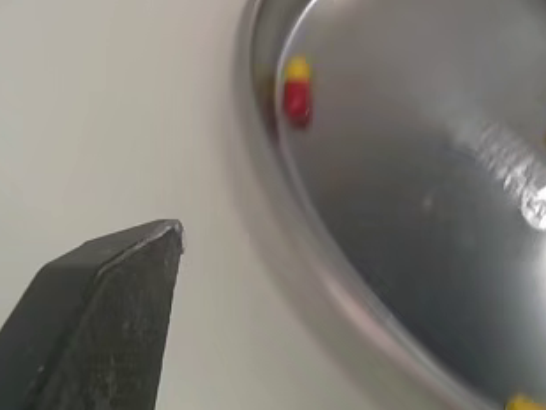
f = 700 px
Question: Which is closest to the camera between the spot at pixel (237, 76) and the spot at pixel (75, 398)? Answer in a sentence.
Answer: Of the spot at pixel (237, 76) and the spot at pixel (75, 398), nearest the camera position is the spot at pixel (75, 398).

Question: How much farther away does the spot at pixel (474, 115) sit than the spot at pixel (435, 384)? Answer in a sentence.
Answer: The spot at pixel (474, 115) is more remote from the camera than the spot at pixel (435, 384) by 0.039 m.

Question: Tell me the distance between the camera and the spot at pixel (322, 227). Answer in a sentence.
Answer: The depth at the spot at pixel (322, 227) is 0.181 m.

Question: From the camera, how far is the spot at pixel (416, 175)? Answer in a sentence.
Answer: In camera coordinates, the spot at pixel (416, 175) has a depth of 0.188 m.

